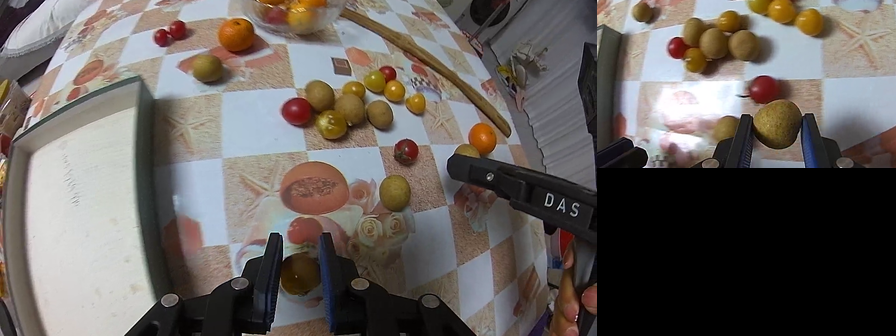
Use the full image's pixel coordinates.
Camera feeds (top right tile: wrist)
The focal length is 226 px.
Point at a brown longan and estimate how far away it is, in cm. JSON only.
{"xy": [777, 123], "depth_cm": 10.6}
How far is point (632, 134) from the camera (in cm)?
20.8
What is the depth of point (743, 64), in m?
0.192
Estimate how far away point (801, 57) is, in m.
0.180
